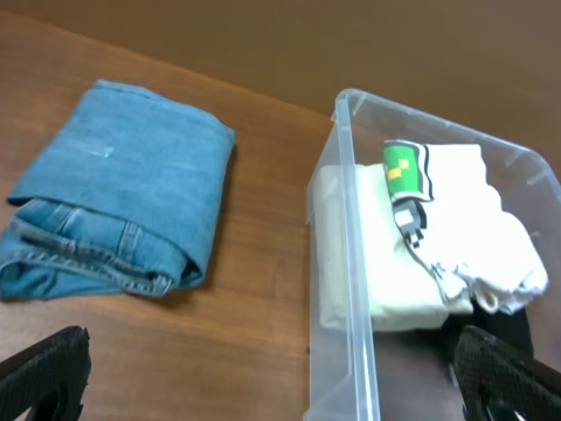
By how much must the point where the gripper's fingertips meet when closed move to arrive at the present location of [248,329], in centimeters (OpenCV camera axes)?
(-2.8, 7.7, 25.8)

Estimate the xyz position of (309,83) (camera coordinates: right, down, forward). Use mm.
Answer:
(41, -184, 551)

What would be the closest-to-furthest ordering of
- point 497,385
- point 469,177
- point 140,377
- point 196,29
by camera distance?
point 497,385 < point 140,377 < point 469,177 < point 196,29

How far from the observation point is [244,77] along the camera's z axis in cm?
55.3

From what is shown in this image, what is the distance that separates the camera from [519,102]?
1.790ft

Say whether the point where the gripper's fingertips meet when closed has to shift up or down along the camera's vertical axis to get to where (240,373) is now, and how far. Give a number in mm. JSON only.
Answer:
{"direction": "down", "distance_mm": 107}

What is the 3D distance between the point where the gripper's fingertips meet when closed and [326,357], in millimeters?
227

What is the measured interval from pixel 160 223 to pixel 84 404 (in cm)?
14.8

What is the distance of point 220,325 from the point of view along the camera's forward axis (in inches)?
13.63

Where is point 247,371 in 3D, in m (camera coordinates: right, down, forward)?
(-0.029, 0.140, 0.330)

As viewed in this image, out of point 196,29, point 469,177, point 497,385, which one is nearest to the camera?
point 497,385

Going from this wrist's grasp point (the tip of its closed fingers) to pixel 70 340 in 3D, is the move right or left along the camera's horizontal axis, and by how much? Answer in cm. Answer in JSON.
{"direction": "left", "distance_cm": 4.6}

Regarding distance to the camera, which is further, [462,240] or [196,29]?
[196,29]

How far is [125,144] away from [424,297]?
32.1cm

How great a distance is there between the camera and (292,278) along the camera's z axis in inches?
15.71

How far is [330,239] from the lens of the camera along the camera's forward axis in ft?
1.17

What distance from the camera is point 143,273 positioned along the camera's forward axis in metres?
0.32

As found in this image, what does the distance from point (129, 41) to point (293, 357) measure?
18.27 inches

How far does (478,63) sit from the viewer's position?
50.6 cm

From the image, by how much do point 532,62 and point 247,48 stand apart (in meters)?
0.38

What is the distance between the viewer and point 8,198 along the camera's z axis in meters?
0.32

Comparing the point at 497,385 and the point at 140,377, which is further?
the point at 140,377

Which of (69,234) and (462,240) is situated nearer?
(69,234)

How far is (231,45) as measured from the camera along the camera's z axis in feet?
1.69

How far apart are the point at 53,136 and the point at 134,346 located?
0.821 ft

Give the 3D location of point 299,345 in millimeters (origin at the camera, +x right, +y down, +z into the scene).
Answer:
(18, 128, 359)
